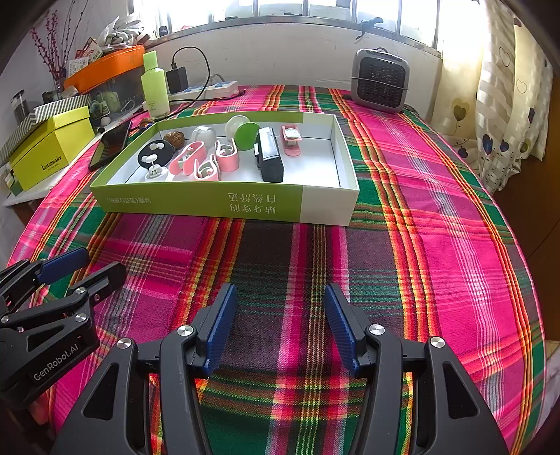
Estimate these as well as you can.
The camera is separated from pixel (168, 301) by 12.2 cm.
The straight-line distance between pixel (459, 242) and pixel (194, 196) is 23.2 cm.
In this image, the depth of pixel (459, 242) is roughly 14.7 cm.
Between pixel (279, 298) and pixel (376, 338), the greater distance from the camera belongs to pixel (279, 298).
